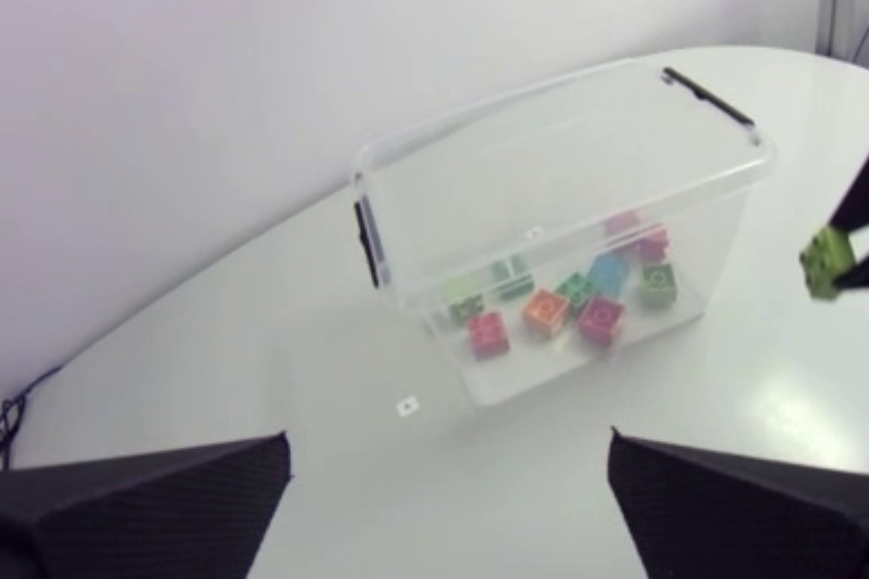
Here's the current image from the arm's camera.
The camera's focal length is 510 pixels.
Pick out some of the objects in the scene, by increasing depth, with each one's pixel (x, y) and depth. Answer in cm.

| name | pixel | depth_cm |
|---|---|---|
| red block | [654, 244] | 32.6 |
| blue block | [608, 273] | 33.7 |
| orange block | [545, 312] | 35.0 |
| red block | [489, 336] | 35.1 |
| red block | [599, 323] | 38.3 |
| clear plastic box | [460, 219] | 45.2 |

